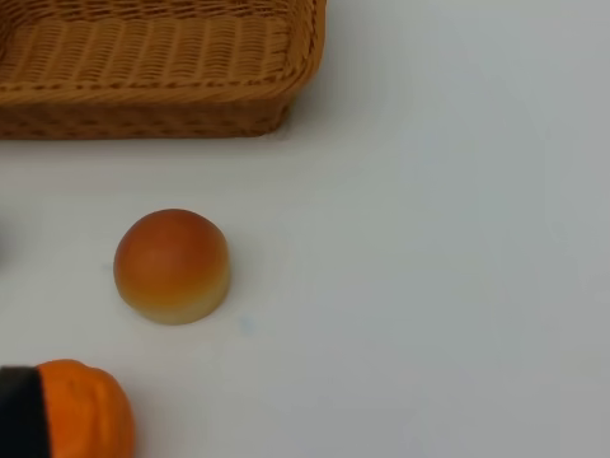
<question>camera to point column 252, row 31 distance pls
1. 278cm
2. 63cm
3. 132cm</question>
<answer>2. 63cm</answer>
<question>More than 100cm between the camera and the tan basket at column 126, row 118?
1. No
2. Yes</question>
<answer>1. No</answer>
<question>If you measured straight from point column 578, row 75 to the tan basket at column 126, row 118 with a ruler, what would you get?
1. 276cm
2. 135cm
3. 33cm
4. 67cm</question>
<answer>3. 33cm</answer>
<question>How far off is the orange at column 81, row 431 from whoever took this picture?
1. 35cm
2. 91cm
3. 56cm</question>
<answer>1. 35cm</answer>
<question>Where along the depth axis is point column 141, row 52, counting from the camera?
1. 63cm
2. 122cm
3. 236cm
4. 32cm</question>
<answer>1. 63cm</answer>
